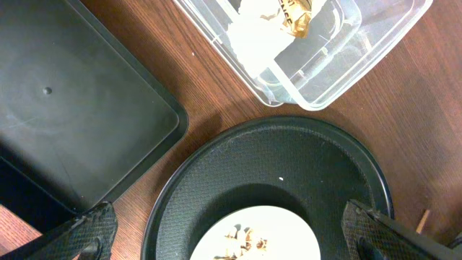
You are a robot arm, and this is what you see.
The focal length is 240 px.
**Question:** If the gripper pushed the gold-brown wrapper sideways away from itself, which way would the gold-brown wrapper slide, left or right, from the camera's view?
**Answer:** Right

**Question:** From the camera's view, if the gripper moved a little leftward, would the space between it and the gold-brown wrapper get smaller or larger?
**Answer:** Larger

